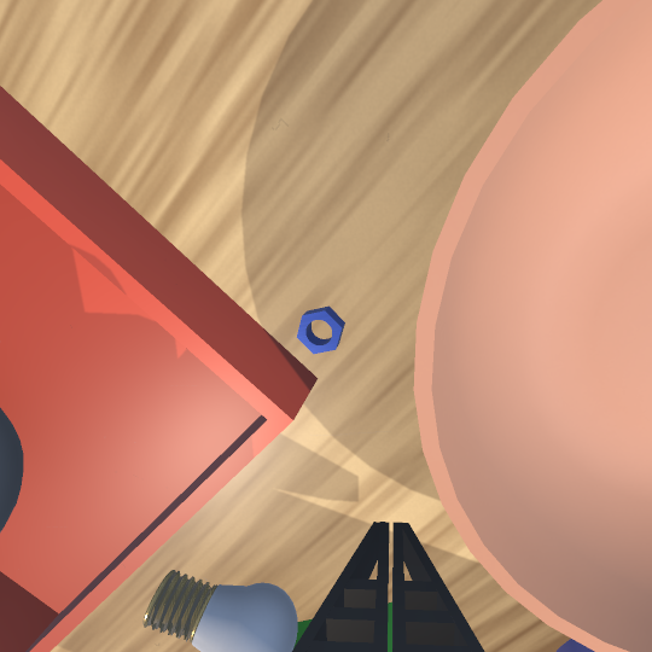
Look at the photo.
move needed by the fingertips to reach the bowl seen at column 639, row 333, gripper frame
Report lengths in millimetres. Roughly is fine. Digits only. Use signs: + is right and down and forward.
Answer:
(54, -51, 4)
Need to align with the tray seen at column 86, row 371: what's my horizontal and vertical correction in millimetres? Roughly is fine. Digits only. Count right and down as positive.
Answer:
(-79, -38)
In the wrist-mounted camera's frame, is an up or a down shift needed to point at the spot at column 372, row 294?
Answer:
up
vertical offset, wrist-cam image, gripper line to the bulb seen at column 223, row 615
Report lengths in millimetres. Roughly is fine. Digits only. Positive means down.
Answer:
25
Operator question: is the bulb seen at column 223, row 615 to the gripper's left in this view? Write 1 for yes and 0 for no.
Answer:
1
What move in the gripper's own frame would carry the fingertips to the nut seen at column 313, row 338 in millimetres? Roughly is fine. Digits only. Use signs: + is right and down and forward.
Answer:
(-19, -48, 9)
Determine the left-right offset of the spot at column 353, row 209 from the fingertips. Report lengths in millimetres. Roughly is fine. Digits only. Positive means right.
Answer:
-9
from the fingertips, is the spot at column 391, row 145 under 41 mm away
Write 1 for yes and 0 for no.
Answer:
0
